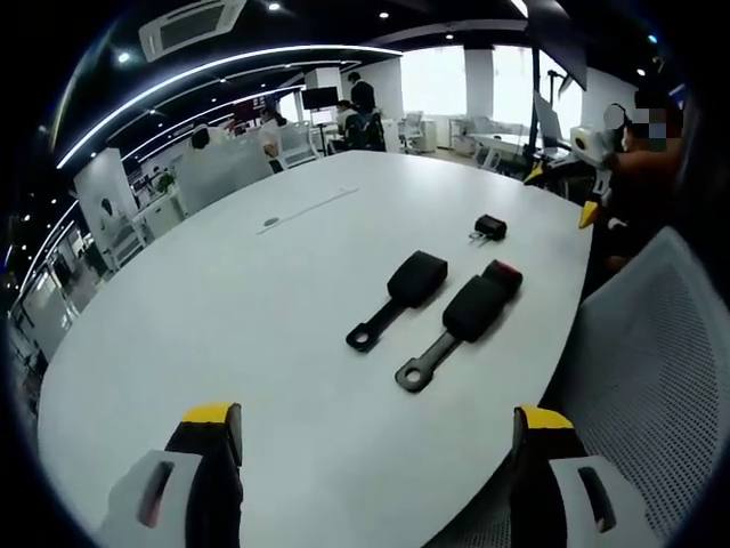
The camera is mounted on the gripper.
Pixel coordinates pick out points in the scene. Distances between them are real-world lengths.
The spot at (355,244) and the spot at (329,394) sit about 25 cm from each other.
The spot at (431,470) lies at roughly 16 cm from the camera.
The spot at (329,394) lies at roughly 22 cm from the camera.
